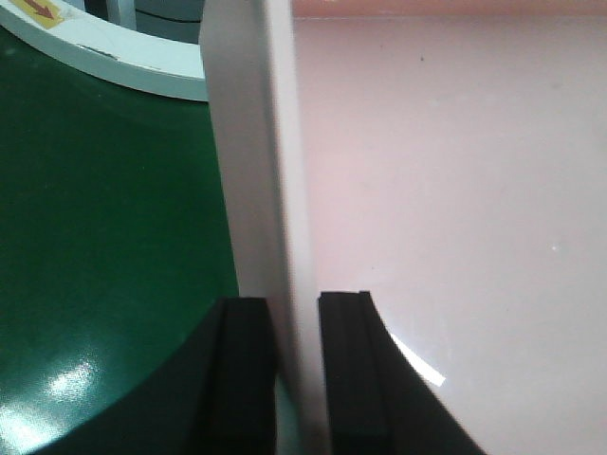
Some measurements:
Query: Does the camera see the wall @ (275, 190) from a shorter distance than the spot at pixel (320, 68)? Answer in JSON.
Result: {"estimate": true}
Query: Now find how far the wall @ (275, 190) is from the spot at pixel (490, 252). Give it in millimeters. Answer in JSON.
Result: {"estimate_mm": 151}
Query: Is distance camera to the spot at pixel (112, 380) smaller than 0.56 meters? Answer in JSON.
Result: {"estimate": true}
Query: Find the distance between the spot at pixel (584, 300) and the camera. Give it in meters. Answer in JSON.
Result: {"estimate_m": 0.227}
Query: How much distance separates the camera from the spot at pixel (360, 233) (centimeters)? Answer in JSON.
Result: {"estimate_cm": 20.8}
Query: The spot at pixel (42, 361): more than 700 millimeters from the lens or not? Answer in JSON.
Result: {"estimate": false}
